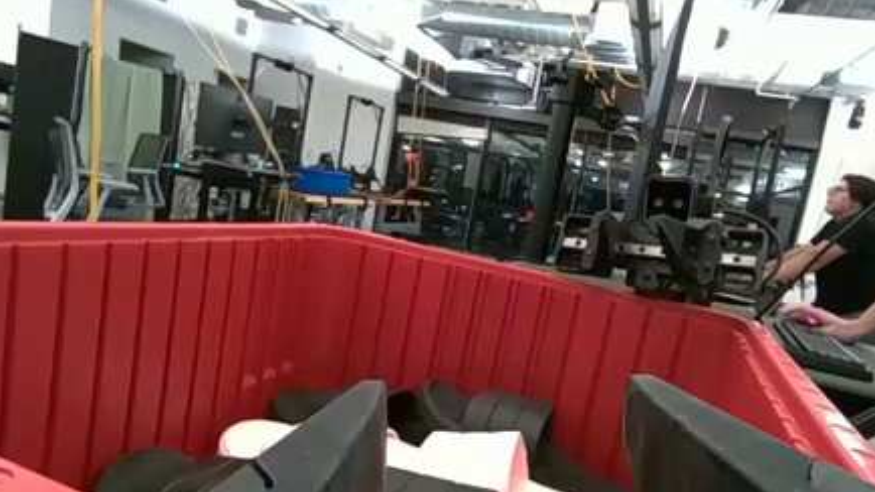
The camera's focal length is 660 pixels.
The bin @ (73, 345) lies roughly 38cm from the fingertips.
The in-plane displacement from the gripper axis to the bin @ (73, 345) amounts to 24cm to the left and 12cm down.
